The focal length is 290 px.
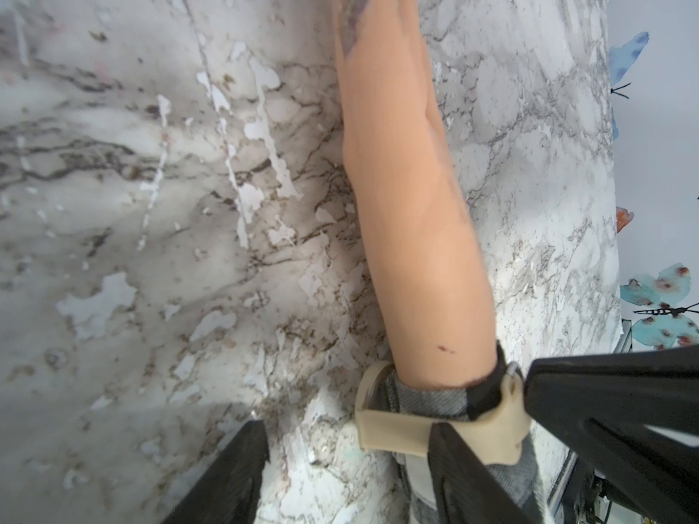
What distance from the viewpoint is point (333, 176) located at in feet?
0.386

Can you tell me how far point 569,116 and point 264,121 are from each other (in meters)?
0.352

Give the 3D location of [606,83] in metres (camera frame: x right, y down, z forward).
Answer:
(0.360, -0.235, 0.422)

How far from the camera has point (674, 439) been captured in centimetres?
7.4

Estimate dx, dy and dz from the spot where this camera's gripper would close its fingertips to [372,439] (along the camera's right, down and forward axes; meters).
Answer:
(0.010, 0.009, 0.013)

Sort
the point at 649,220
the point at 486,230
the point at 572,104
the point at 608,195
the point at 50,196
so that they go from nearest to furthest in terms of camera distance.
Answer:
1. the point at 50,196
2. the point at 486,230
3. the point at 572,104
4. the point at 608,195
5. the point at 649,220

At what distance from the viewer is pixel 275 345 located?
0.101 m

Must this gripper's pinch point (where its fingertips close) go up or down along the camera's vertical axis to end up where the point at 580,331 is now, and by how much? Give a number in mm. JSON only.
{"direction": "down", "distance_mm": 23}

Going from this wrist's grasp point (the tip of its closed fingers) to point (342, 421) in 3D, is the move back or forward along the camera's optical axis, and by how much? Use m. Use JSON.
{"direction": "forward", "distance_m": 0.025}

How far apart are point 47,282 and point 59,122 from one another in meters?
0.035

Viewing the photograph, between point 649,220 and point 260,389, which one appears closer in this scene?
point 260,389

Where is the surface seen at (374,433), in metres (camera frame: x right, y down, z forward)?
(0.009, 0.059, 0.107)

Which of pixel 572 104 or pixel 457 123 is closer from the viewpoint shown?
pixel 457 123

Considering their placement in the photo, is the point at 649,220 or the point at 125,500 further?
the point at 649,220

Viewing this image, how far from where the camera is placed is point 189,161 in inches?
3.34

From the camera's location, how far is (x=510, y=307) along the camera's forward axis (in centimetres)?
22.1

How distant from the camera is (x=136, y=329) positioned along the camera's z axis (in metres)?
0.076

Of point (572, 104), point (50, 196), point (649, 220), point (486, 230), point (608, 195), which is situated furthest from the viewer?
point (649, 220)

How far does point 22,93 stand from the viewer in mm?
64

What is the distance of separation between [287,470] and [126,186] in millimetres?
99

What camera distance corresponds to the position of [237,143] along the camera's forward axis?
93mm

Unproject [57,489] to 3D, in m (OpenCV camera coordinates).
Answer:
(-0.068, 0.050, 0.066)

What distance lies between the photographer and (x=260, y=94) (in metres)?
0.099

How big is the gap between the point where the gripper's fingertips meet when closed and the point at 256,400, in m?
0.031

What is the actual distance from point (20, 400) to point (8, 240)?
0.033m

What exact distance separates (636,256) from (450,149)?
0.549 meters

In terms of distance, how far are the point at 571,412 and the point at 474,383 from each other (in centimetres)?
2.7
